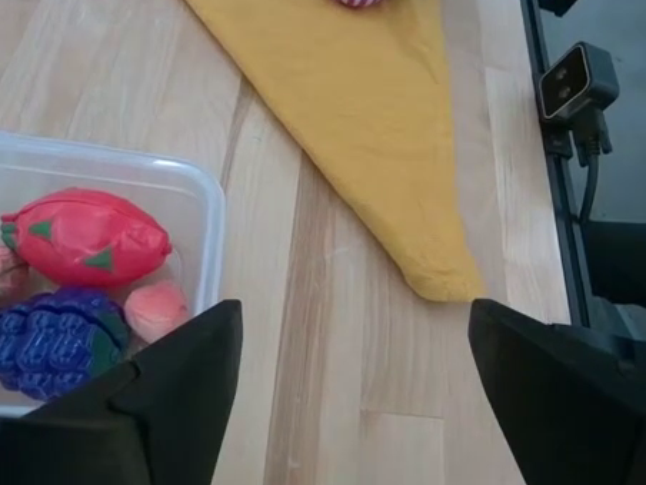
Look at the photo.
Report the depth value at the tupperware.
The camera is 21.7 centimeters from the tupperware.

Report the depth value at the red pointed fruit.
The camera is 20.1 centimeters from the red pointed fruit.

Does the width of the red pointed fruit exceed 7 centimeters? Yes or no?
No

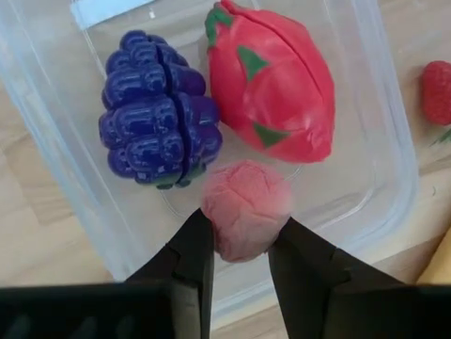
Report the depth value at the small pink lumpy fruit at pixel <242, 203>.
The camera is 8.6 centimeters from the small pink lumpy fruit at pixel <242, 203>.

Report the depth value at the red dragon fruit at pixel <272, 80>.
The camera is 10.8 centimeters from the red dragon fruit at pixel <272, 80>.

